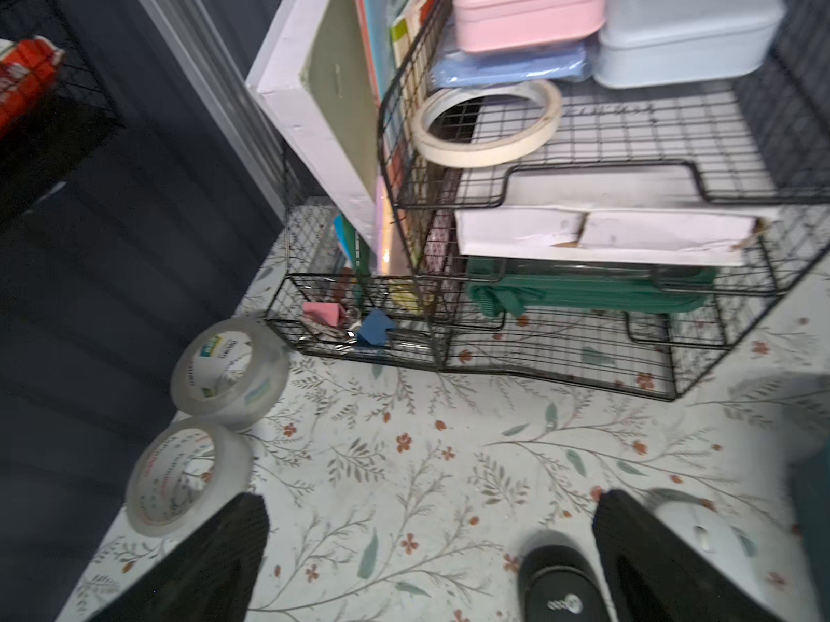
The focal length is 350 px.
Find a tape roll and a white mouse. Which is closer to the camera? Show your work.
Tape roll: at (452, 154), depth ≈ 20.3 cm
White mouse: at (697, 525), depth ≈ 25.8 cm
Comparison: 20.3 < 25.8
Closer to the camera: tape roll
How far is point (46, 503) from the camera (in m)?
0.34
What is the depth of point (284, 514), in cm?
32.9
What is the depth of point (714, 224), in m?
0.19
